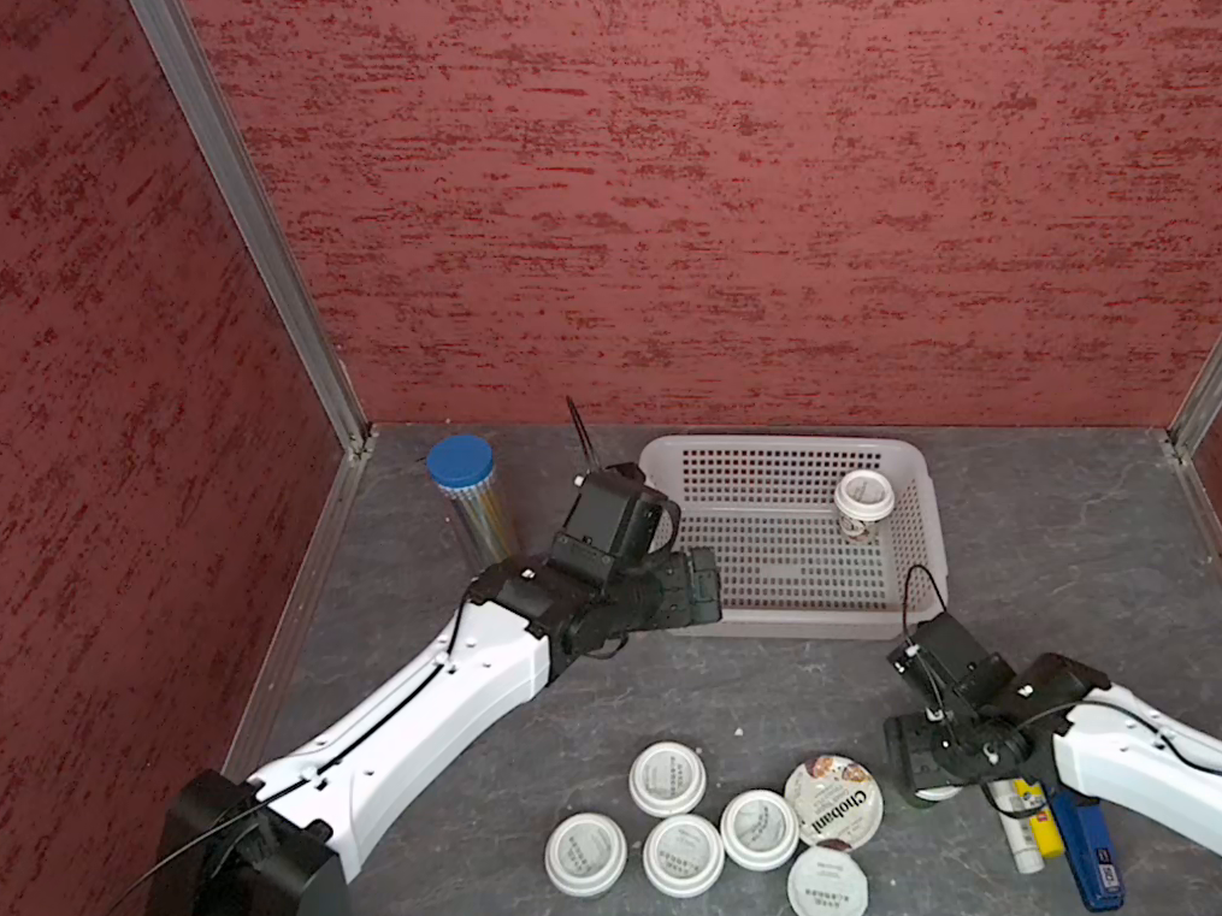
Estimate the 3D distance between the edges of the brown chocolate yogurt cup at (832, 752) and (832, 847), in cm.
8.9
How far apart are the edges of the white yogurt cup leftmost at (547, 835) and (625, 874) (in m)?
0.081
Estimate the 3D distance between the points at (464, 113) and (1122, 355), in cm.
87.2
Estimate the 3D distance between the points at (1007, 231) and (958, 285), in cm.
8.7
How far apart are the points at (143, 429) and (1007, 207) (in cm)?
93.3
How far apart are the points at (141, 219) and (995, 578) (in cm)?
99.2
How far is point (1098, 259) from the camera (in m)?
1.057
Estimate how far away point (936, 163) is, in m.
0.957
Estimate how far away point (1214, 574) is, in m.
1.094
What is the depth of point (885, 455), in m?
1.082
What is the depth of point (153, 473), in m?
0.847
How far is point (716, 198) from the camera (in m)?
0.988
